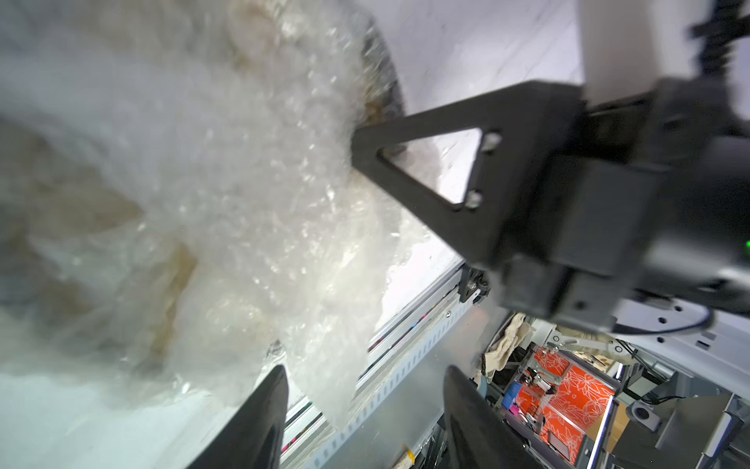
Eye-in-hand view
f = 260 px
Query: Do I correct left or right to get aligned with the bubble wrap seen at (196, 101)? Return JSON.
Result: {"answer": "left"}
